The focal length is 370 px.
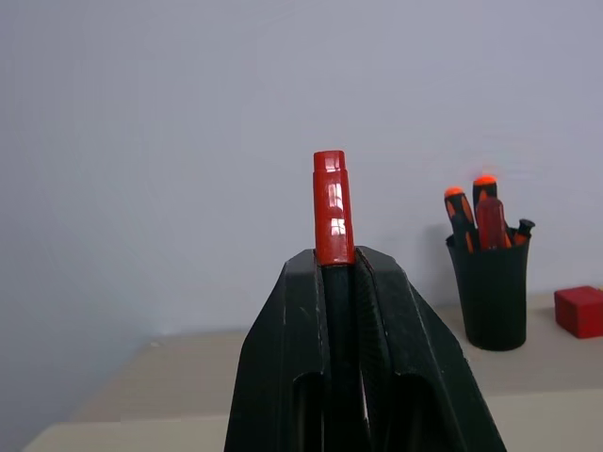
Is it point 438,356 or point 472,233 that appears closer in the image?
point 438,356

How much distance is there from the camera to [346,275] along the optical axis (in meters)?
0.089

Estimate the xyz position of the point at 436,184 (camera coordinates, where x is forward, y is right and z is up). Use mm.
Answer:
(484, 176, 57)

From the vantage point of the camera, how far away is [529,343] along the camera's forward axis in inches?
15.96

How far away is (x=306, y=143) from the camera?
49.8 cm

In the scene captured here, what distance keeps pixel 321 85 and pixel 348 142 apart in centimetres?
8.2

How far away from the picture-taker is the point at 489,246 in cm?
38.3

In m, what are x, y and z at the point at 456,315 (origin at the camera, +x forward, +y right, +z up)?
(0.478, 0.200, -0.114)

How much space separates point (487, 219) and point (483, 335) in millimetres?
134

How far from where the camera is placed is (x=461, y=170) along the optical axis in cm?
47.7

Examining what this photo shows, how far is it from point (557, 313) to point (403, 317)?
1.511 ft

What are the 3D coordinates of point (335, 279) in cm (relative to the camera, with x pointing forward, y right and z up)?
(8.9, 0.8, -1.2)

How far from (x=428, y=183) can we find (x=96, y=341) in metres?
0.565

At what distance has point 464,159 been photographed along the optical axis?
475 millimetres

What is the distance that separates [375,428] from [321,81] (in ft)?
1.555

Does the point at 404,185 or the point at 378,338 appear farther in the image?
the point at 404,185

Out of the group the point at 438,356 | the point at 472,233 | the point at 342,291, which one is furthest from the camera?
the point at 472,233

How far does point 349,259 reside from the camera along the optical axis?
0.091 m

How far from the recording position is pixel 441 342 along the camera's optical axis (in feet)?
0.209

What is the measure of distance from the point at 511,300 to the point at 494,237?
75 mm

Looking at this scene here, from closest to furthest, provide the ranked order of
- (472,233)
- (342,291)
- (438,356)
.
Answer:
(438,356)
(342,291)
(472,233)

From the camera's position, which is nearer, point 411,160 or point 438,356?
point 438,356

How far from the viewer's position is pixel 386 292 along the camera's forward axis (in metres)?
0.071
